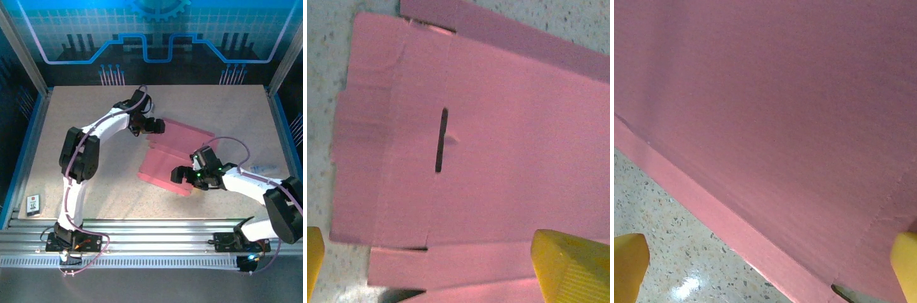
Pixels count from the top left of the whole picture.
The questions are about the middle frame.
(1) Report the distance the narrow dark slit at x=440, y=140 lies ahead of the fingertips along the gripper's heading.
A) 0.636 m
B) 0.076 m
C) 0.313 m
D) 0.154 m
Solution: B)
